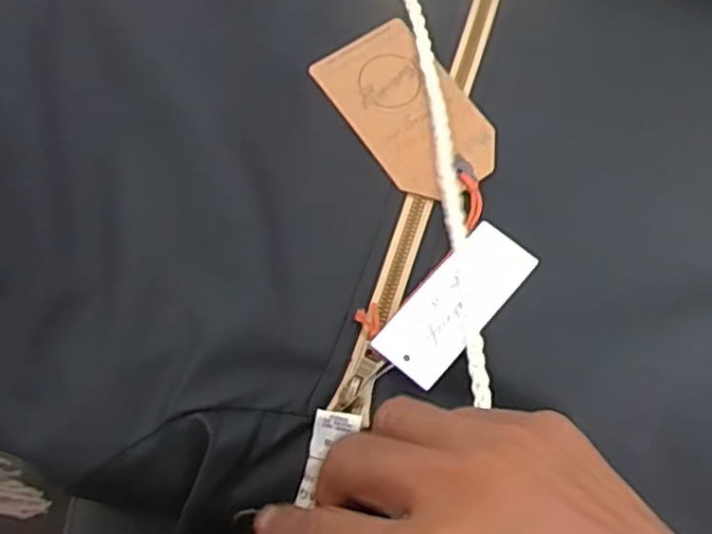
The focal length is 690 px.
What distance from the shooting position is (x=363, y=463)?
22.0 centimetres

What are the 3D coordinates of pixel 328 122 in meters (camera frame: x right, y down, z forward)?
(-0.014, -0.073, 0.351)

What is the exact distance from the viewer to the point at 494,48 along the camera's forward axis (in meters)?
0.364

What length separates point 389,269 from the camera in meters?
0.325

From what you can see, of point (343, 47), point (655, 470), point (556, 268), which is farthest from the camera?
point (343, 47)

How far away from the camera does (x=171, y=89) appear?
0.338 m

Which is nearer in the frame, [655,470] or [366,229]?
[655,470]

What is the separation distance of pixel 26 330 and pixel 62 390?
3.1 cm

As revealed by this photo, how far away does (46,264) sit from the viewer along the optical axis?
30.7 centimetres

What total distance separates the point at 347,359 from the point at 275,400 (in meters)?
0.037

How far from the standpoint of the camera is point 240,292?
1.004 ft

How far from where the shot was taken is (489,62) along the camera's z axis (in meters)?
0.363

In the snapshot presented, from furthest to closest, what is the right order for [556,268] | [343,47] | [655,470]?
[343,47] → [556,268] → [655,470]

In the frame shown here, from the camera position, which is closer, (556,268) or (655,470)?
(655,470)

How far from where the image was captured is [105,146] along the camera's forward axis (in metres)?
0.326

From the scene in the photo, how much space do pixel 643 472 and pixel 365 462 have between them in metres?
0.138

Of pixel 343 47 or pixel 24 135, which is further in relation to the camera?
pixel 343 47

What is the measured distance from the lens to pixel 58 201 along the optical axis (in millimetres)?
315

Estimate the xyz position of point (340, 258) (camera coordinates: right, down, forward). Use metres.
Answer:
(-0.007, -0.004, 0.322)

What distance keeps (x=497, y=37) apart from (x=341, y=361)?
0.191 meters

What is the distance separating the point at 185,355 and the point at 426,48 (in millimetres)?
198

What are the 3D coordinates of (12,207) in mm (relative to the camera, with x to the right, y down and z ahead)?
(-152, -26, 307)

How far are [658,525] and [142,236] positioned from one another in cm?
23.6
